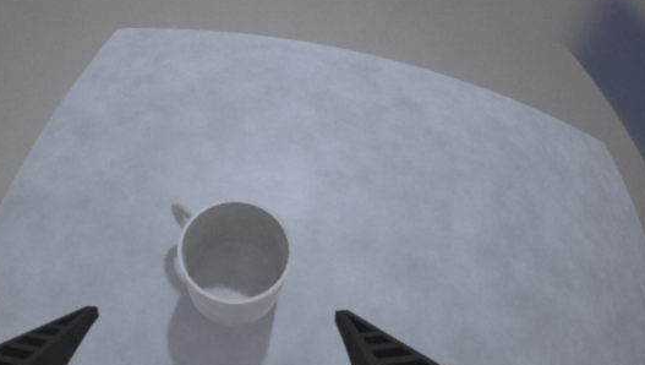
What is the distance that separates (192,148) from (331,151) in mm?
173

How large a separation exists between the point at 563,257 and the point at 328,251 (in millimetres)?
386

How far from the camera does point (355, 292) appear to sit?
0.332 metres

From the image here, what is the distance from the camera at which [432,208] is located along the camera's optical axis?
1.384 feet

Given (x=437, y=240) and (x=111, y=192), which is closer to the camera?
(x=111, y=192)

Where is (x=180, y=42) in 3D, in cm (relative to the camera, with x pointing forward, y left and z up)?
(52.7, 23.4, 25.1)

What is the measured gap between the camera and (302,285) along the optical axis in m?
0.322

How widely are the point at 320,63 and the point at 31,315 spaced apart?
54.4cm

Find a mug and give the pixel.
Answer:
[233, 259]

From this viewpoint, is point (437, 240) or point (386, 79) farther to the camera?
point (386, 79)

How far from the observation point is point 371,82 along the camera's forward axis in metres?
0.555

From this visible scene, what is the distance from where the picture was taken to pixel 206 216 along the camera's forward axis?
27.0cm

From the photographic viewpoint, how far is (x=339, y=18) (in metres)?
2.603

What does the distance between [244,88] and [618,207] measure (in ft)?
2.665

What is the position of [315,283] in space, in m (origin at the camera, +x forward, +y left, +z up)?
(0.327, 0.006, -0.099)

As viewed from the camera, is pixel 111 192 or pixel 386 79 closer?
pixel 111 192

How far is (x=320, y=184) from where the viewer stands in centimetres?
40.1

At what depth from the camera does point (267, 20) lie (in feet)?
7.749
